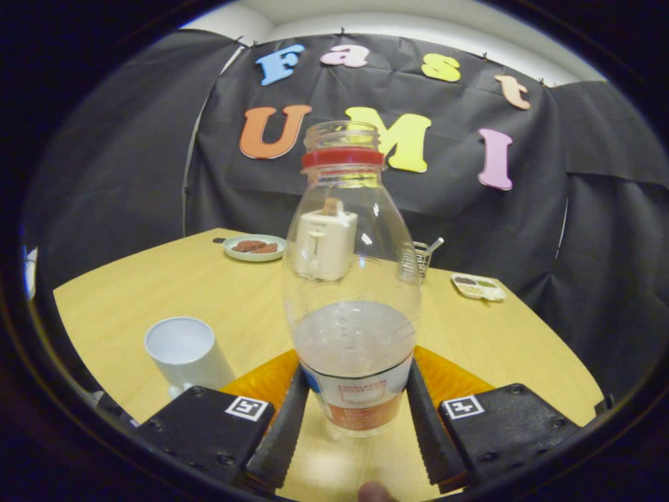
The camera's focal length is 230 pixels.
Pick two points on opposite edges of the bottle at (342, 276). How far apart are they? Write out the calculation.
Actual size ≈ 5.9 cm
Opposite edges: (283, 276), (421, 276)
Size in pixels = 421 − 283 = 138 px
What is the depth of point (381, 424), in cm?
11.4
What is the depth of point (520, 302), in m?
0.51
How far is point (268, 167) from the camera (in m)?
0.84
